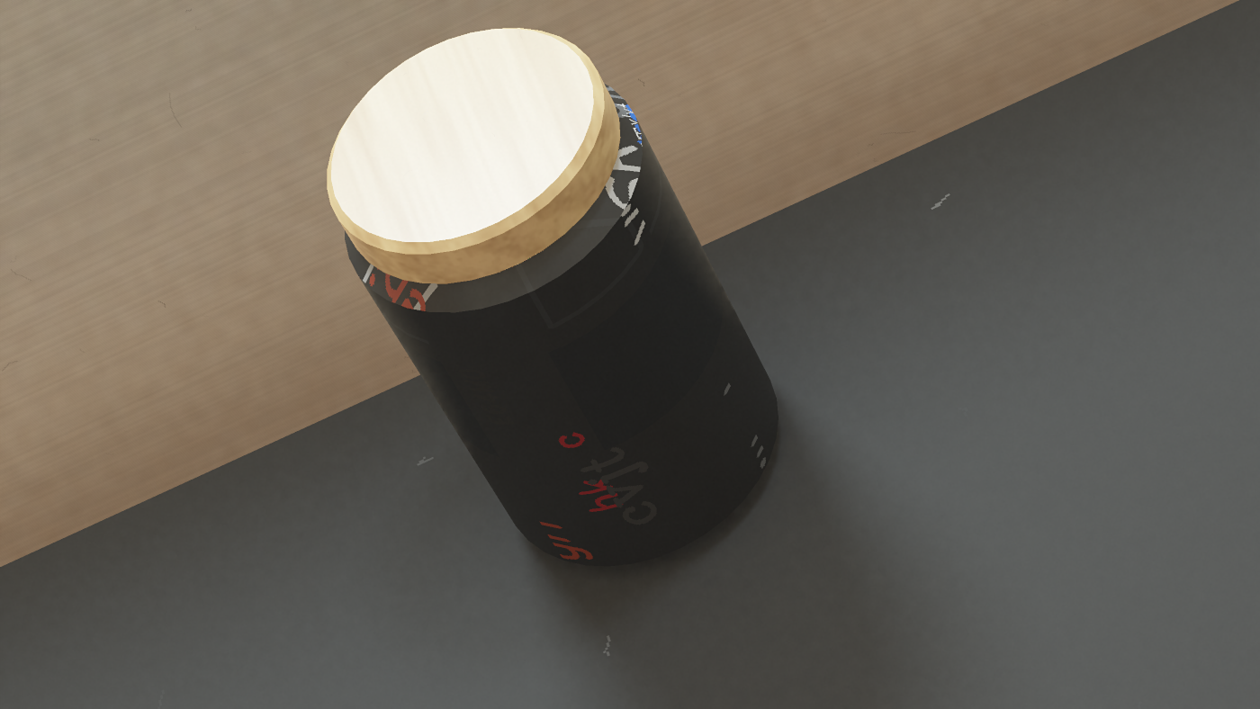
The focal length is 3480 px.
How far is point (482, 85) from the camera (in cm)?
83.7
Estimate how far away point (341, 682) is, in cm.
91.1
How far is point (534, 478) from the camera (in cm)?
87.2
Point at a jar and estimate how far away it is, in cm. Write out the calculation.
Location: (553, 295)
Edges: (422, 51), (678, 548)
Size in the image = sqrt((678 - 422)^2 + (548 - 51)^2) = 559 px
True size ≈ 14.4 cm
Distance = focal length * true size / size in the image = 3480 * 14.4 / 559 = 89.6 cm
